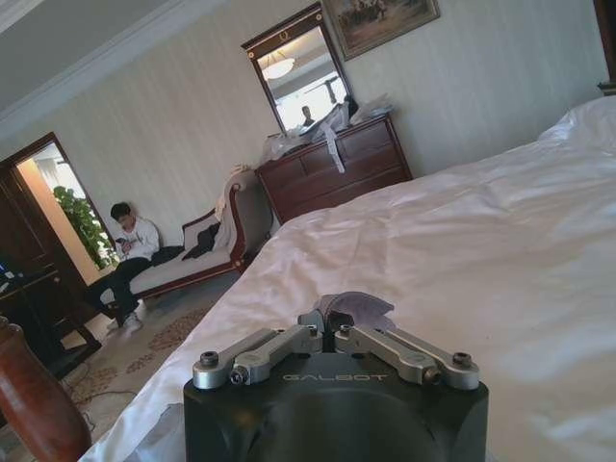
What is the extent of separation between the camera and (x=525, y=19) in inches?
111.51

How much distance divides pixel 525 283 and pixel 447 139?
9.783 ft

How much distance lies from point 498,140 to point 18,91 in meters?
4.527

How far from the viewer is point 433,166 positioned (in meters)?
3.318

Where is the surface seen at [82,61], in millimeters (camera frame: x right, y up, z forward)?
(-2158, 1682, 3627)

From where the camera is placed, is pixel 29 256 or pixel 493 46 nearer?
pixel 493 46

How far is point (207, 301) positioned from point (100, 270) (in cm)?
280.9

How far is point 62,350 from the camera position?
3.332 metres

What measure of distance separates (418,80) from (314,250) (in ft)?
8.449

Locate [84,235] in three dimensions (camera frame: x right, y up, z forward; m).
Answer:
(-3.025, -0.024, 5.145)

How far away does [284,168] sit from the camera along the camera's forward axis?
3.126 m

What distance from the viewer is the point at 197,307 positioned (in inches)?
130.46

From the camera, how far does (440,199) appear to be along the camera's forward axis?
110.3cm

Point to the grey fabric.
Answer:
(355, 305)

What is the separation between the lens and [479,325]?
1.627 feet

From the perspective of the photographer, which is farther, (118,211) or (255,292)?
(118,211)

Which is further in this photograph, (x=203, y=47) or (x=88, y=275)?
(x=88, y=275)

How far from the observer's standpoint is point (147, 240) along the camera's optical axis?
4045 millimetres
